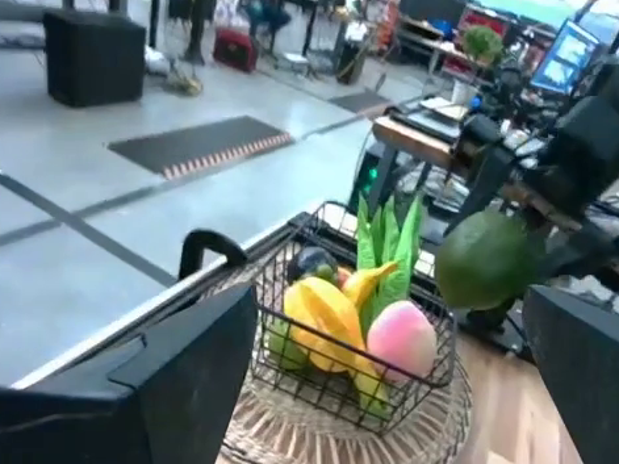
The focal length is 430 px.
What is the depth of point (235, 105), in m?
3.802
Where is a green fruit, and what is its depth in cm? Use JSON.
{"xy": [289, 356], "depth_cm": 48.1}
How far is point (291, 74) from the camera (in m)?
5.348
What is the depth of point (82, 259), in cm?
168.6
